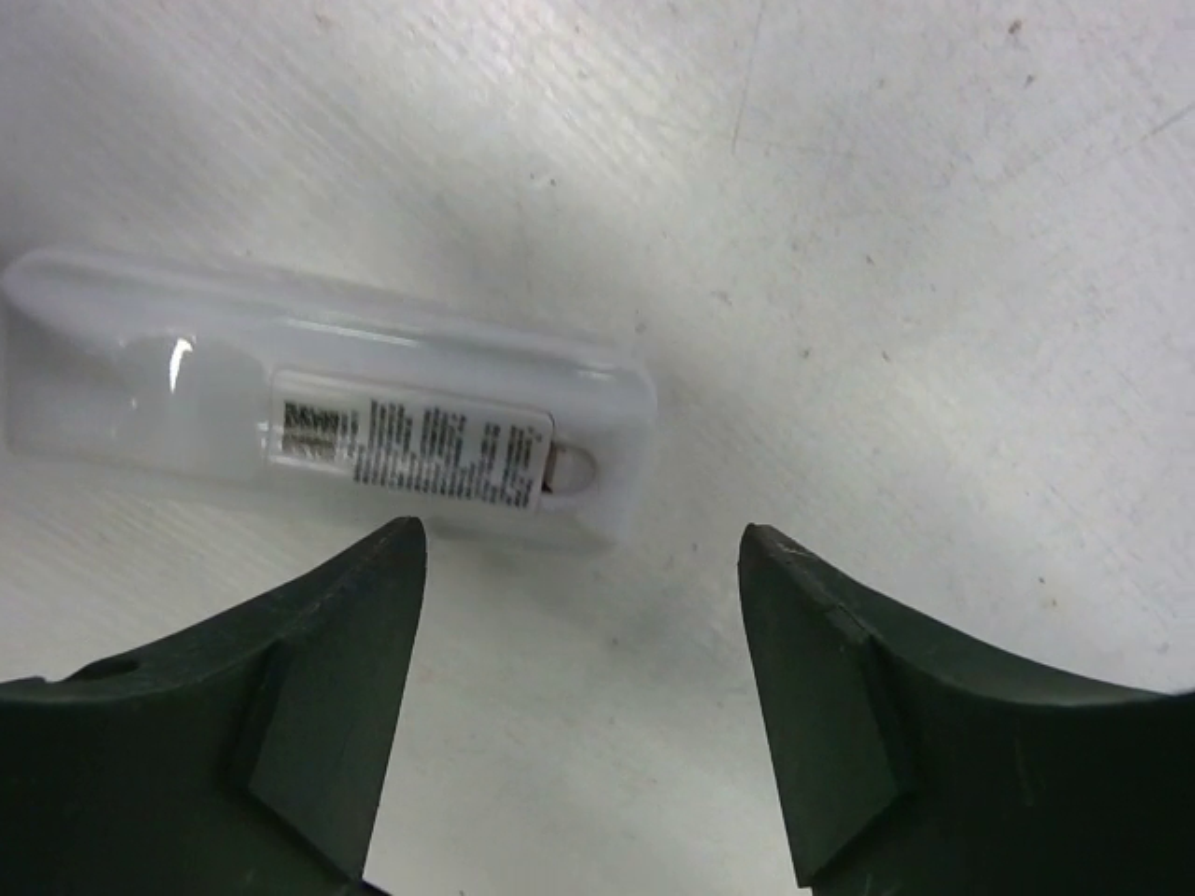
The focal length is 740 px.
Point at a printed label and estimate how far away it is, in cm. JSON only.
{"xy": [400, 439], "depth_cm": 14.9}
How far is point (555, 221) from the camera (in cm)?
15.8
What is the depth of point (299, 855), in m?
0.086
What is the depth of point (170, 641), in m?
0.084
